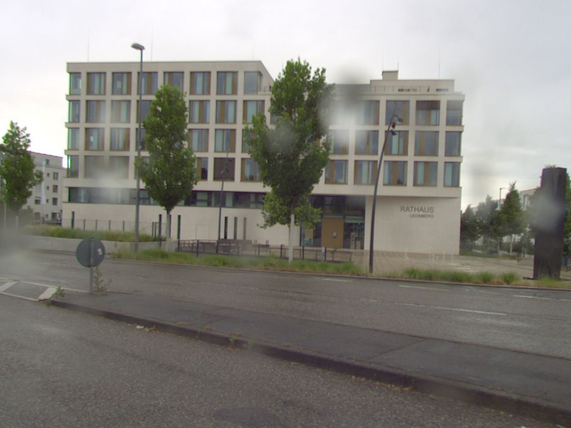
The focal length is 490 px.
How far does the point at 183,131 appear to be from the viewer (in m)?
23.3

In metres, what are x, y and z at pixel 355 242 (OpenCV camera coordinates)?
(8.15, 3.28, 56.87)

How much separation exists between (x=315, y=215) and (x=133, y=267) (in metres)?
16.6

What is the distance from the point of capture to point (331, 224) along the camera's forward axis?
58.5 m

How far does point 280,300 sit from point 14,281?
27.8 ft

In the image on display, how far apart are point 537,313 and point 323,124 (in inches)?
471

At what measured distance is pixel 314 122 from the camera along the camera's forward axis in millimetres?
19043

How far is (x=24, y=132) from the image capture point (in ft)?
102

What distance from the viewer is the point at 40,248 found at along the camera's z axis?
1094 inches

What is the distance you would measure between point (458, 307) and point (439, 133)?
154ft

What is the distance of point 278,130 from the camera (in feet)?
66.2

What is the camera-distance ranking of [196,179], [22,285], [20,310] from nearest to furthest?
[20,310]
[22,285]
[196,179]

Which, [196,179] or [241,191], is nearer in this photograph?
[196,179]

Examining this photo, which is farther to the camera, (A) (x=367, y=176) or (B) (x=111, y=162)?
(B) (x=111, y=162)

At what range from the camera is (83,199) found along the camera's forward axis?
199ft

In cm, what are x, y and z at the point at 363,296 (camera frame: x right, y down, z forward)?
(179, 184, 1117)

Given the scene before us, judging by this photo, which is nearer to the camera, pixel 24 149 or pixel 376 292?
pixel 376 292

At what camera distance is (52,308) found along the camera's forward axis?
9258mm

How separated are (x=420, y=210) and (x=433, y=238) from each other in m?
3.38

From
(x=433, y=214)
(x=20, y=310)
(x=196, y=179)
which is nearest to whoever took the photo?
(x=20, y=310)

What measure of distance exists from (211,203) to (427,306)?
50492 millimetres

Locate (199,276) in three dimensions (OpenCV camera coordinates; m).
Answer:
(-2.81, 1.97, 16.20)

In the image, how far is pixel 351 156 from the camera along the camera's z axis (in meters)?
54.9
